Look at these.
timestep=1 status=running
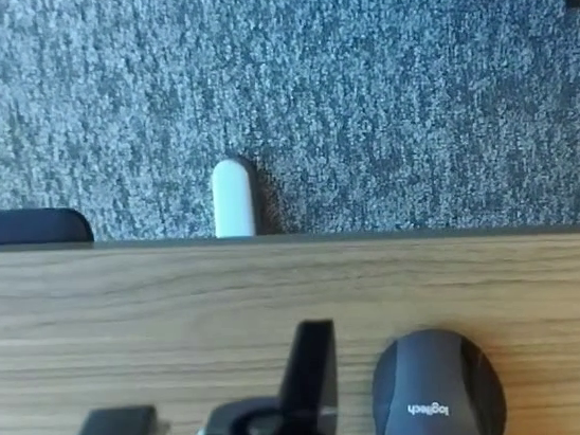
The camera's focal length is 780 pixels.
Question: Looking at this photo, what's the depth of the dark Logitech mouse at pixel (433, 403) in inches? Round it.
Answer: approximately 14 in

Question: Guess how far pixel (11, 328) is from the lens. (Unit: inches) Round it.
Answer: approximately 19 in

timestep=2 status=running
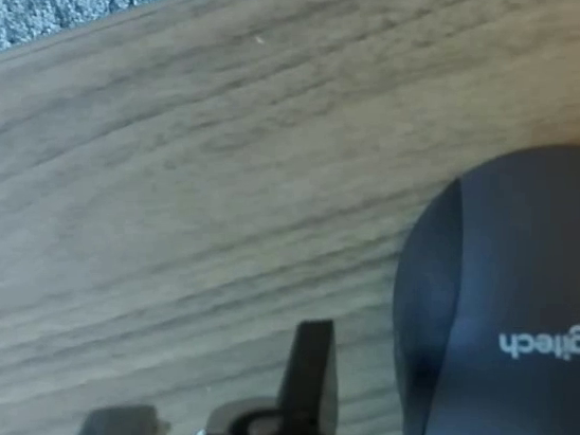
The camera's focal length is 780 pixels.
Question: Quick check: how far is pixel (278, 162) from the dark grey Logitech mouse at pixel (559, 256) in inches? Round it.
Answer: approximately 3 in

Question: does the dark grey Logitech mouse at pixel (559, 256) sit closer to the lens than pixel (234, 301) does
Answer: yes

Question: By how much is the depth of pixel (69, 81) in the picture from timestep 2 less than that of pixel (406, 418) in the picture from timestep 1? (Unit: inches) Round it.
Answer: 7 in

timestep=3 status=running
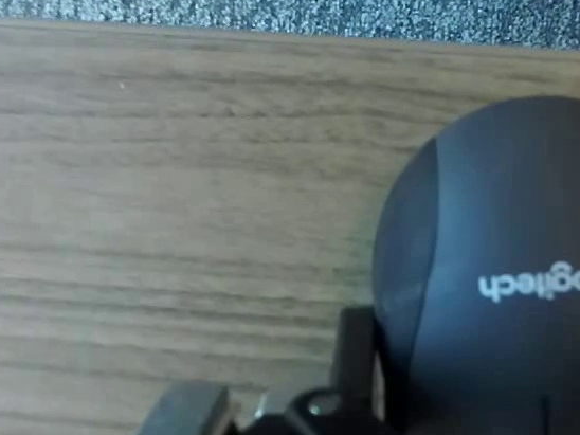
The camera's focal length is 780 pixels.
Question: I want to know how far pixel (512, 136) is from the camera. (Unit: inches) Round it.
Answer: approximately 6 in

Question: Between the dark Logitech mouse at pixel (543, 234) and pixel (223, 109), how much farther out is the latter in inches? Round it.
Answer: approximately 2 in

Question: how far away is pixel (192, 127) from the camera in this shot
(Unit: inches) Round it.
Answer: approximately 8 in

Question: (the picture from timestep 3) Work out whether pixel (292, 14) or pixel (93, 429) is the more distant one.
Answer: pixel (292, 14)

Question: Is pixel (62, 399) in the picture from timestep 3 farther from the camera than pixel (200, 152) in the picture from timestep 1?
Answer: no

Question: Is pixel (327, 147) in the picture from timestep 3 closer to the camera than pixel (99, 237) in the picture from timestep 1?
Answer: yes

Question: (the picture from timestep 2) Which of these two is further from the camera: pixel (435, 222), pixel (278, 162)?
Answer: pixel (278, 162)

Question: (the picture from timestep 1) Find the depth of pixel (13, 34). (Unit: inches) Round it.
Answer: approximately 50 in

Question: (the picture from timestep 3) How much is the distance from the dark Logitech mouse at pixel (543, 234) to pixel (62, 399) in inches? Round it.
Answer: approximately 5 in

